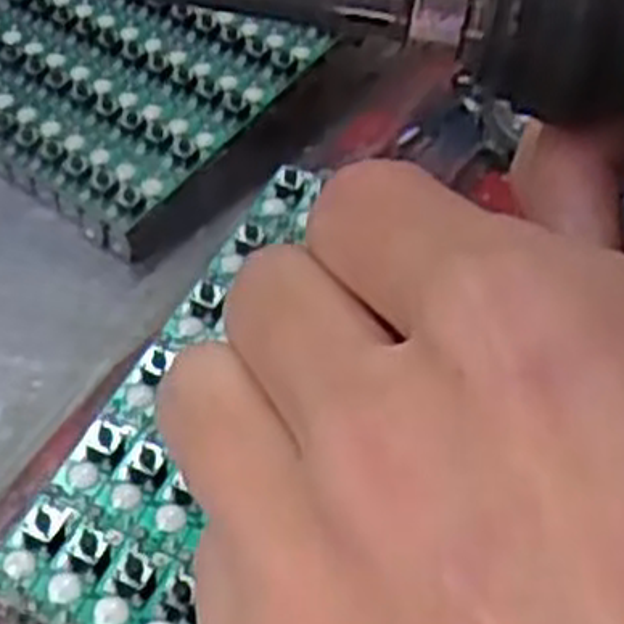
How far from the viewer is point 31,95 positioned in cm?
33.3

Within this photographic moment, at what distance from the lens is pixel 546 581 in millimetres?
112

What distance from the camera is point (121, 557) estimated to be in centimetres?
21.9

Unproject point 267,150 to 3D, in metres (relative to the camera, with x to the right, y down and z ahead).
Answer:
(-0.013, -0.046, 0.342)

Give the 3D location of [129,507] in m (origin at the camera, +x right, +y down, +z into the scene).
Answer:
(-0.034, 0.036, 0.227)

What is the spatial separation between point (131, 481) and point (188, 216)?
11.4 centimetres

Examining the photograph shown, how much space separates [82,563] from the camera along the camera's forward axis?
218mm

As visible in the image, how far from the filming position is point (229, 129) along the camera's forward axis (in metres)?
0.328

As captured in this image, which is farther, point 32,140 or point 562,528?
point 32,140

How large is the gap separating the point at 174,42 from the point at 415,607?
10.20 inches

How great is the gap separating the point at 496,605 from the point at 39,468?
0.559 ft

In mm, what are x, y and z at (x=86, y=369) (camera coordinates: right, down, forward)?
(-54, 14, 288)

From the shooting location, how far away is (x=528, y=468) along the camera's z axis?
4.51 inches

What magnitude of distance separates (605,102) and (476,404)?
8.8 cm

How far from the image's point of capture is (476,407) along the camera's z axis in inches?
4.61

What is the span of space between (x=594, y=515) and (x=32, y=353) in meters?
0.201

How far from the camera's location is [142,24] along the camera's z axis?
350 millimetres

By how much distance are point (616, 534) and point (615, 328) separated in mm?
19

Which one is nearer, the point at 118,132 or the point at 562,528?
the point at 562,528

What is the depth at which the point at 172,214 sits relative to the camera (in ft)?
1.073
